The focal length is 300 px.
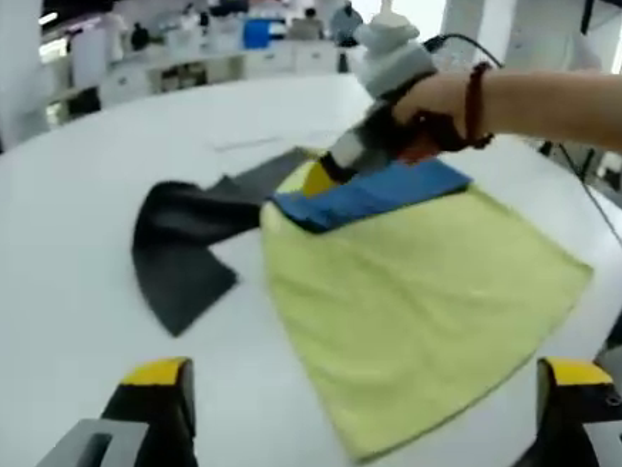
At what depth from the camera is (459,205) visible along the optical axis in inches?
14.93

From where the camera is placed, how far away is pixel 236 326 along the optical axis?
0.779ft

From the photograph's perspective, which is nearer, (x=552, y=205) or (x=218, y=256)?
(x=218, y=256)

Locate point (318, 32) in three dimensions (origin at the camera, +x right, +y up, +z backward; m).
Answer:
(-0.018, 2.952, -3.759)

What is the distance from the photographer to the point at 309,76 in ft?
3.469

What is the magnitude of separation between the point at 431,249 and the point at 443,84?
175 millimetres

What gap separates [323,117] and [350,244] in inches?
16.67

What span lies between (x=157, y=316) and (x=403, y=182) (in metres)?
0.353

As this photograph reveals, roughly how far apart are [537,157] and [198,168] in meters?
0.745

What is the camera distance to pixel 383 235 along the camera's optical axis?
0.326 metres

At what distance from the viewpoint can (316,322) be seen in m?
0.243

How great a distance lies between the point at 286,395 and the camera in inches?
7.58

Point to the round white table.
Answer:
[24, 285]

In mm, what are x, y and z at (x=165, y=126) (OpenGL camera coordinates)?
(-347, 244, -618)

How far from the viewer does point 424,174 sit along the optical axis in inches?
17.16

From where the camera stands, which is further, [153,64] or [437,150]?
[153,64]

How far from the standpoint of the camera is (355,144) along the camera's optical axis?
0.259 meters

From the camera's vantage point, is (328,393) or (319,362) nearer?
(328,393)
